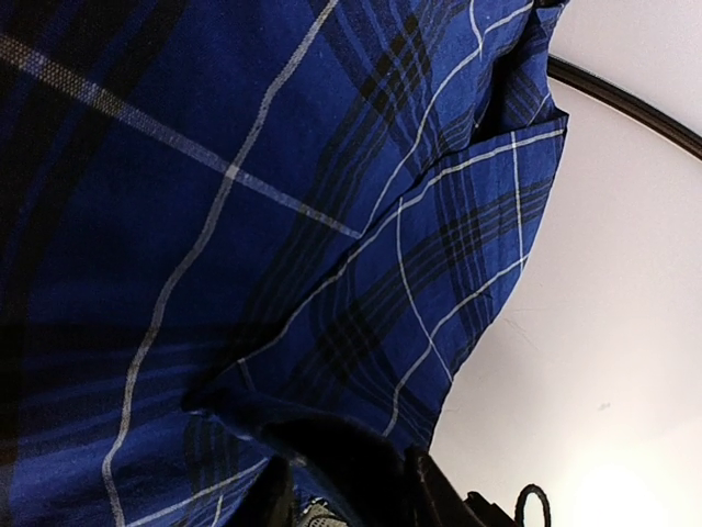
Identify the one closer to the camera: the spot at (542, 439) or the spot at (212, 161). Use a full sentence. When the spot at (542, 439) and the spot at (212, 161) are compared by distance to the camera, the closer is the spot at (212, 161).
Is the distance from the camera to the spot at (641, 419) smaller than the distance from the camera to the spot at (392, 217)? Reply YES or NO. NO
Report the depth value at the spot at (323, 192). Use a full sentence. The spot at (323, 192) sits 12.7cm from the camera.
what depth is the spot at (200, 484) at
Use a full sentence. From the viewpoint of this photo, the spot at (200, 484) is 12.8cm away.
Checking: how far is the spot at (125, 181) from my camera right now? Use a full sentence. The spot at (125, 181) appears at a camera distance of 6.1cm.
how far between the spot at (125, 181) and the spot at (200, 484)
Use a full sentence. The distance separating the spot at (125, 181) and the spot at (200, 484) is roughly 12.6cm.
